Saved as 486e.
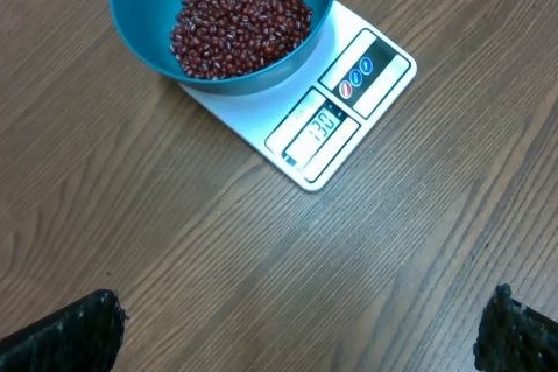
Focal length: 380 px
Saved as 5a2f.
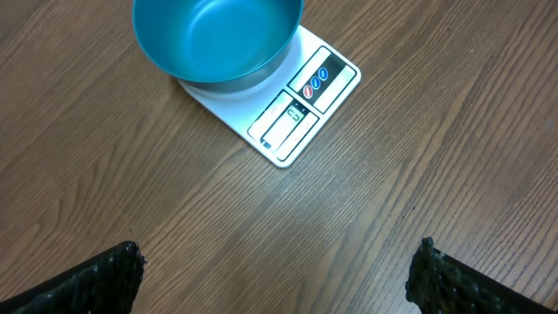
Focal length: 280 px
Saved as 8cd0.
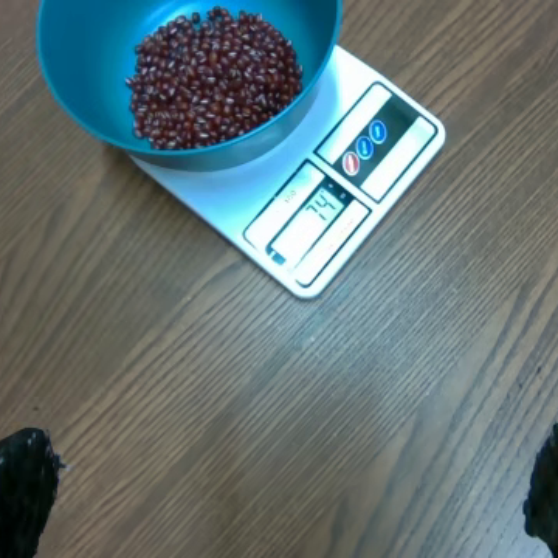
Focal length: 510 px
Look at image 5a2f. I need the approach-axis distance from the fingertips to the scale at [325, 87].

264 millimetres

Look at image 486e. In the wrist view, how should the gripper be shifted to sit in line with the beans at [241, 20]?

Left by 53 millimetres and up by 52 millimetres

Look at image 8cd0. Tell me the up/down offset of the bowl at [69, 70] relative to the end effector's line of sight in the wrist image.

Up by 54 millimetres

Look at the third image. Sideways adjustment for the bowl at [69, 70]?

Left by 133 millimetres

